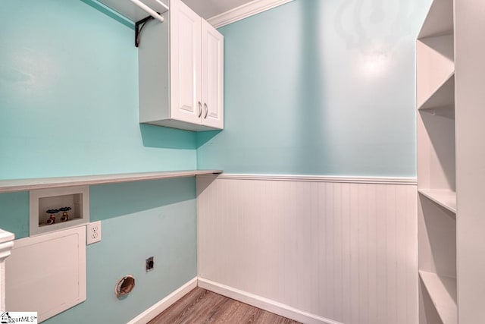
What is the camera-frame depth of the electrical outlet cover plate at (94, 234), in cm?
131.6
